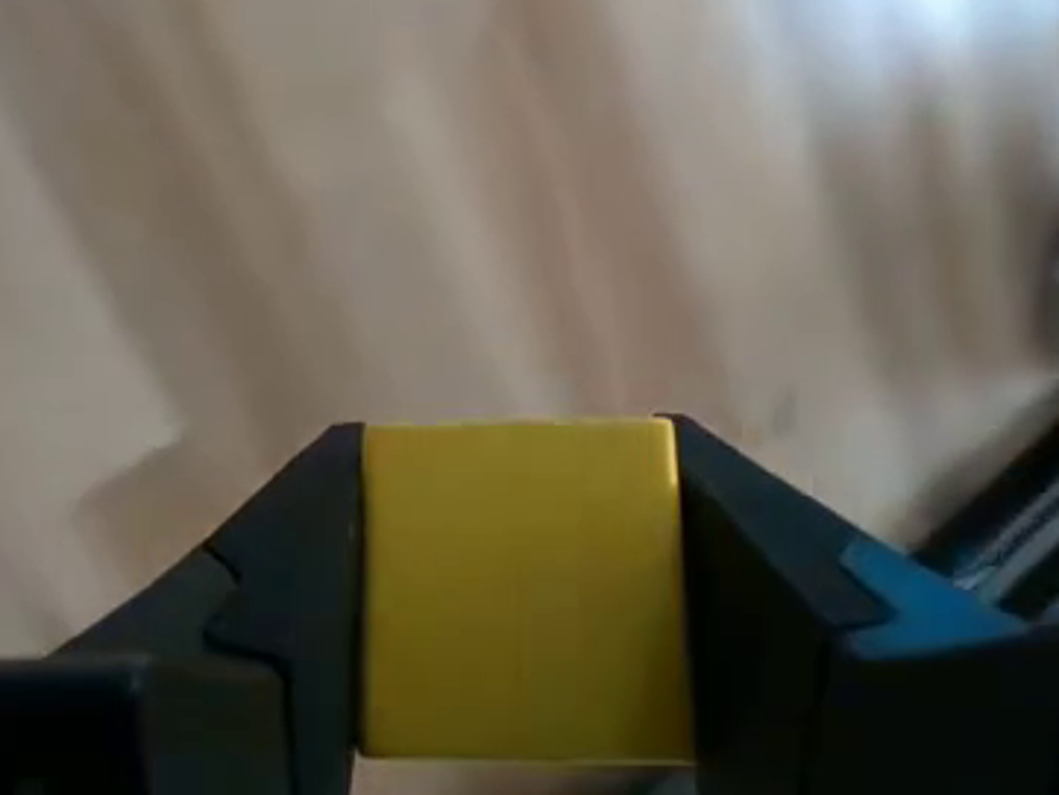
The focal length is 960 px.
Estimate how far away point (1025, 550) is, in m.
0.406
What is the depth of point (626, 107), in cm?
29.3
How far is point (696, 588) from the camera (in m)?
0.081
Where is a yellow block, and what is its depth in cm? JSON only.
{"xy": [523, 535], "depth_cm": 8.8}
